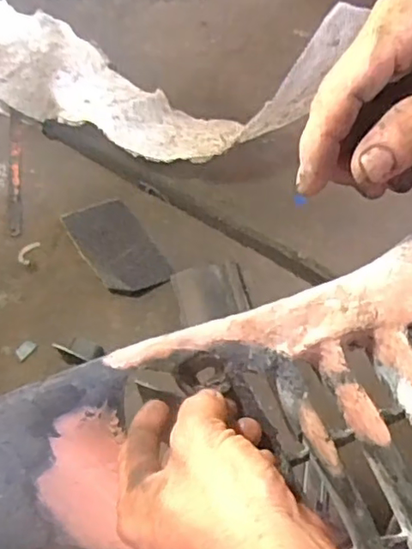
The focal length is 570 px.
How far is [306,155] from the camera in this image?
26.8cm

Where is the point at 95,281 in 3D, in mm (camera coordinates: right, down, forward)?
(-109, 9, 567)

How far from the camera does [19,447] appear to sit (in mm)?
337

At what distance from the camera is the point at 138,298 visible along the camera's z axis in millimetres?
558

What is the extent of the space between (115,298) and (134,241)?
66 millimetres

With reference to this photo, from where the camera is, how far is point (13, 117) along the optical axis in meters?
0.696

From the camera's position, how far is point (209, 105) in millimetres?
713

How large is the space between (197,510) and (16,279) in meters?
0.408

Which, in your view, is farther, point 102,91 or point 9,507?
point 102,91

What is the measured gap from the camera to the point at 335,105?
258 mm

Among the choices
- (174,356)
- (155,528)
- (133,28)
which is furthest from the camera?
(133,28)

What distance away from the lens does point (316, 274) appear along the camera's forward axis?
0.582 meters

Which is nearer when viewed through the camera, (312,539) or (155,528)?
(312,539)

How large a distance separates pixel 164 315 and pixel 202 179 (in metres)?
0.172

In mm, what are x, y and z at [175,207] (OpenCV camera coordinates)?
(-33, -67, 627)

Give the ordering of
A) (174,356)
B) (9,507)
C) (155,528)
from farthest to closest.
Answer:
1. (9,507)
2. (174,356)
3. (155,528)

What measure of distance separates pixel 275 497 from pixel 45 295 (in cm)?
39.7

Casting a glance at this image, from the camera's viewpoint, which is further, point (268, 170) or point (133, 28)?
point (133, 28)

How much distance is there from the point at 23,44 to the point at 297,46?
332mm

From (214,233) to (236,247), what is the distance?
1.18 inches

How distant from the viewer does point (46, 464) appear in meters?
0.341

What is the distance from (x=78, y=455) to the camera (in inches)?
13.33

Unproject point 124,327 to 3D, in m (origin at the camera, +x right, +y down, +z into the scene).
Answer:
(-0.078, 0.052, 0.543)
